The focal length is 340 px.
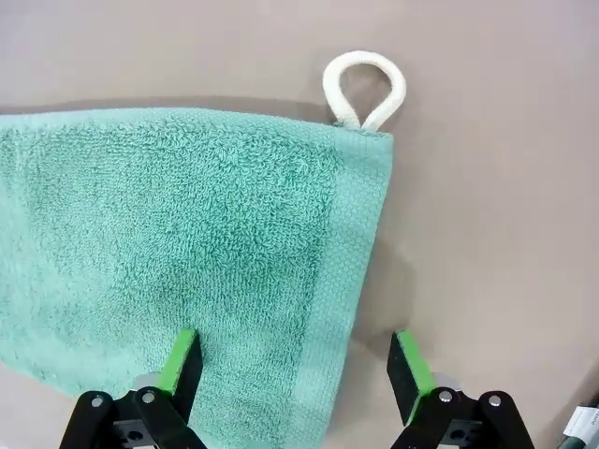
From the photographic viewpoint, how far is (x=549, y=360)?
14.7cm

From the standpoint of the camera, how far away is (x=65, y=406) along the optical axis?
7.84 inches

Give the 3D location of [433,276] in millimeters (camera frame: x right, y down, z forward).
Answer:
(56, 19, 135)

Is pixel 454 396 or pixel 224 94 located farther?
pixel 224 94

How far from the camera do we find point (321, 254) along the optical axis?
125 millimetres

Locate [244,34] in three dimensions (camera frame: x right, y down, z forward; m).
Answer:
(-0.021, -0.073, 0.109)

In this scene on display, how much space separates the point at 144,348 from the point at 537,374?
21.5 cm

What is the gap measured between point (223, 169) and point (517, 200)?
0.118 metres

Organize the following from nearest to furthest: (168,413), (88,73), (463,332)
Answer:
1. (168,413)
2. (88,73)
3. (463,332)

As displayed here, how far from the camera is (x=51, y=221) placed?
132 mm

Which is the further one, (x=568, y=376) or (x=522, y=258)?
(x=568, y=376)

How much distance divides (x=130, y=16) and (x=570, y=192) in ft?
0.667

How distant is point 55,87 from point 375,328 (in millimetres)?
187

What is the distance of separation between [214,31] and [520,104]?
121mm

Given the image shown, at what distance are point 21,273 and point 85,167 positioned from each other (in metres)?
0.087

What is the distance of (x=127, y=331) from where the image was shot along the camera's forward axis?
0.145 meters

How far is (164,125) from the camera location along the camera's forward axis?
115 millimetres

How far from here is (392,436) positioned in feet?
0.563

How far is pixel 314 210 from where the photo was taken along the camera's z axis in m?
0.121

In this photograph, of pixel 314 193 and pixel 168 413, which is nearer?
pixel 168 413

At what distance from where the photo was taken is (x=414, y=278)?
13.6 cm

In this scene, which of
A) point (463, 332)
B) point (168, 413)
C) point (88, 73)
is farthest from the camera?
point (463, 332)

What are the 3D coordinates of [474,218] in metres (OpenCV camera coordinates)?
(0.070, -0.006, 0.125)
